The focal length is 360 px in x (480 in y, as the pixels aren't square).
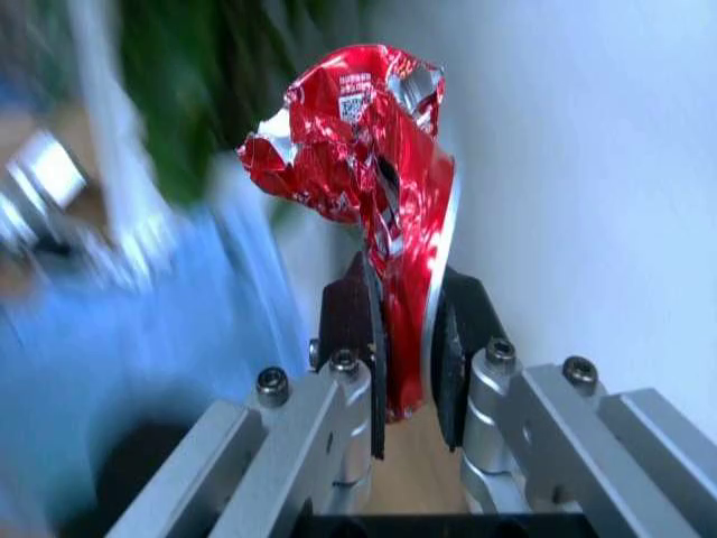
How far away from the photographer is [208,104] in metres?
0.568

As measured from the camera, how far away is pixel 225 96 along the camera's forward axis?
1.972 ft

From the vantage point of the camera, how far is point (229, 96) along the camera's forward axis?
0.608 meters

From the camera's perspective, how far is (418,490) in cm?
61.1

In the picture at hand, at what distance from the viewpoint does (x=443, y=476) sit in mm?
627

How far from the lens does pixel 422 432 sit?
2.363 ft

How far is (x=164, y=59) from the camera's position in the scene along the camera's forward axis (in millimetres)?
576

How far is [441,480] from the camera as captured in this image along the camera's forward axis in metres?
0.622

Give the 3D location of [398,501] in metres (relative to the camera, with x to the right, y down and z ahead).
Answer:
(0.068, 0.285, 0.596)

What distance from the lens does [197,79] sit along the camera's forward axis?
0.556 meters
